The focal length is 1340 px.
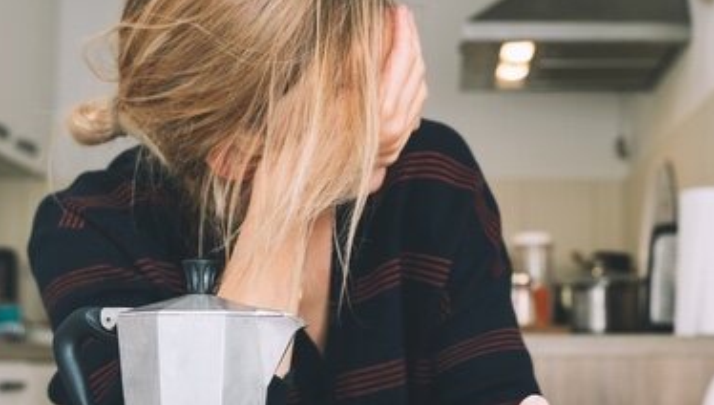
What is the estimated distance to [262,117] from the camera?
96 cm

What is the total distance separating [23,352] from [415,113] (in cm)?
214

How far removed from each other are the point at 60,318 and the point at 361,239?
0.26 m

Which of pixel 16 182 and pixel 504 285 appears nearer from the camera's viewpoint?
pixel 504 285

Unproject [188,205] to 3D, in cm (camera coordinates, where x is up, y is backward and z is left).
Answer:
(0, -112, 14)

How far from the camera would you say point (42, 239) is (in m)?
1.06

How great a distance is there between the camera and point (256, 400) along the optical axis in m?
0.73

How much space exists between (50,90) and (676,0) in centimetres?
179

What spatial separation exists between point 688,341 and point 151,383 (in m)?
1.60

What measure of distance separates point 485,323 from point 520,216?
8.61 ft

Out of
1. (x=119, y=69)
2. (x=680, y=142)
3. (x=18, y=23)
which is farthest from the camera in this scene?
(x=18, y=23)

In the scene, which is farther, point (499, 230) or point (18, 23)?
point (18, 23)

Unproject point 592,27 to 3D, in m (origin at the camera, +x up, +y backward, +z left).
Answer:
(0.36, -2.75, -0.49)

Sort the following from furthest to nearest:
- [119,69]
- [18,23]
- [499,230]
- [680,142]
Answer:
[18,23], [680,142], [499,230], [119,69]

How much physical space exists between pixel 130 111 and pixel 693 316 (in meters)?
1.37

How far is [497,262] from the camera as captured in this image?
113 cm

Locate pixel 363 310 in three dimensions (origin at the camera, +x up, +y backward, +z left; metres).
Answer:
(-0.09, -1.10, -0.01)

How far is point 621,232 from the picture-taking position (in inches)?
144

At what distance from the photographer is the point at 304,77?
92 cm

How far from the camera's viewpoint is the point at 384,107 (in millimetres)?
965

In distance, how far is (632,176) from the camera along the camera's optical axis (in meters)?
3.51

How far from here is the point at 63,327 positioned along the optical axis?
0.74 m
